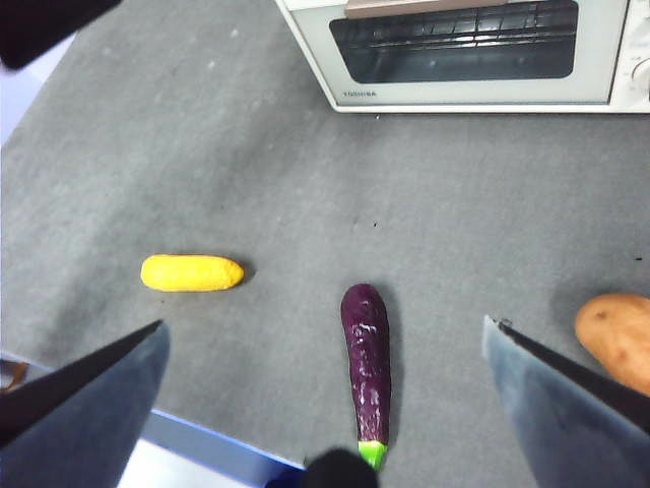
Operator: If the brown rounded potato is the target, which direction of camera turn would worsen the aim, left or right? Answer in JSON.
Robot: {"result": "left"}
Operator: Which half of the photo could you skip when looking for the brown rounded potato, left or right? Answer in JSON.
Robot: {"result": "left"}
